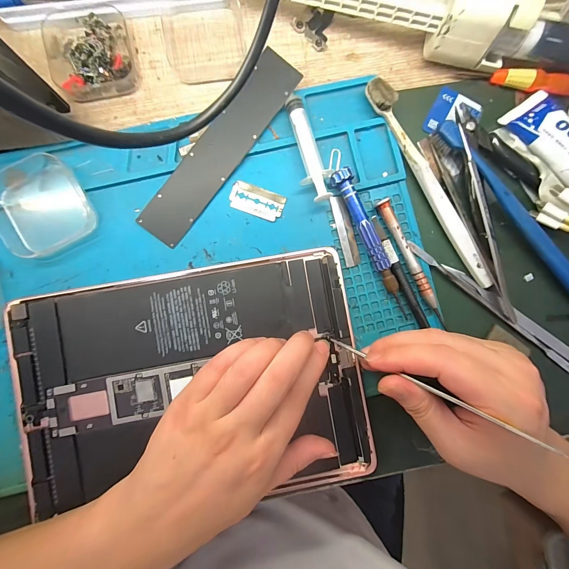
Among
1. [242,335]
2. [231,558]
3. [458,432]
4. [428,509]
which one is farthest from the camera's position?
[428,509]

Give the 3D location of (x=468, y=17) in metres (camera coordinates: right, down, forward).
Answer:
(0.129, -0.187, 0.194)

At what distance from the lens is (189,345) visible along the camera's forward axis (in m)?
0.223

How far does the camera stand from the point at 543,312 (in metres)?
0.233

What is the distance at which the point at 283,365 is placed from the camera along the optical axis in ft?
0.592

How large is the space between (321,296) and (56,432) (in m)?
0.221

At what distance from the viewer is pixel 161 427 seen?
0.623 feet

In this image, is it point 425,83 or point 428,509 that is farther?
point 428,509

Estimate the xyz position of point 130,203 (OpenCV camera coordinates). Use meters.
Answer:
(-0.120, -0.064, 0.228)

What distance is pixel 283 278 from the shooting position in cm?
22.6

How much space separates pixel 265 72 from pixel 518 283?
0.869 feet

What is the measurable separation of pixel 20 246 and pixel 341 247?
0.242 meters

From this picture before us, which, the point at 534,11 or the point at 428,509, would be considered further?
the point at 428,509

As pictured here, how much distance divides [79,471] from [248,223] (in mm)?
222

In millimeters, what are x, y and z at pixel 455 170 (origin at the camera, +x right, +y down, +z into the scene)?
(141, -95, 233)

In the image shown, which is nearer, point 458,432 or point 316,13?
point 458,432

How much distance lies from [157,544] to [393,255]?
23.8 cm

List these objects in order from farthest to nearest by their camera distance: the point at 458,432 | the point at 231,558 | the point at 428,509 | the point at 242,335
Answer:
the point at 428,509
the point at 231,558
the point at 242,335
the point at 458,432

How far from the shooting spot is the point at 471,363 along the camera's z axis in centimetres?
16.2

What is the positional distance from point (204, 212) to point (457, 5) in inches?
9.07

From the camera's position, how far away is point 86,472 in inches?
8.53

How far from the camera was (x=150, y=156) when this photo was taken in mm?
227

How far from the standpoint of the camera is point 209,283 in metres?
0.224
